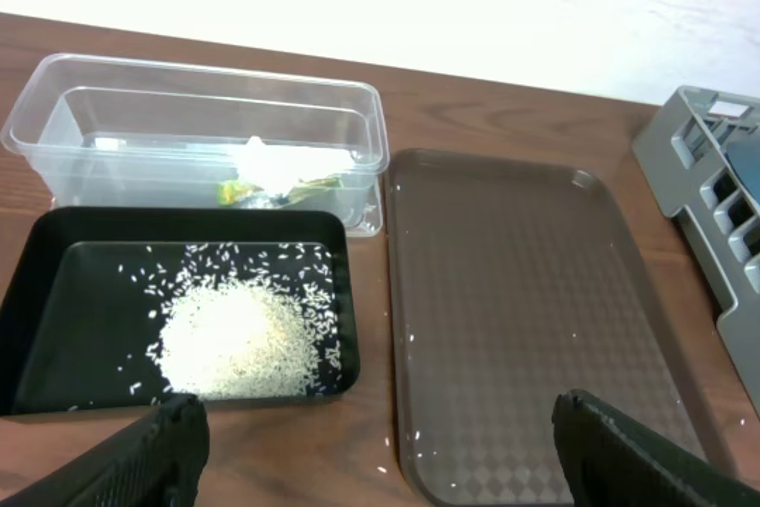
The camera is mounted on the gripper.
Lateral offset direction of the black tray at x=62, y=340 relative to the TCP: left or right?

Left

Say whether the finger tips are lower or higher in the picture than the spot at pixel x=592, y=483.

Higher

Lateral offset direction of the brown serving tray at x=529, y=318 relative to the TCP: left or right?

Right

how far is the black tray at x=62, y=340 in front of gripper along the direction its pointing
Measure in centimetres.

About 23.4cm

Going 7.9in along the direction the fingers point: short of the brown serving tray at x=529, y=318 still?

Yes

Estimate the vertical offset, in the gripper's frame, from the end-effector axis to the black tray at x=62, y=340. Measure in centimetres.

Down by 15.6cm

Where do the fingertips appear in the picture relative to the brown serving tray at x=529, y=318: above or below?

Below

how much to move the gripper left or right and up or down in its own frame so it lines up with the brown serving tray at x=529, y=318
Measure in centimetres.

Right by 15.5cm; down by 19.2cm

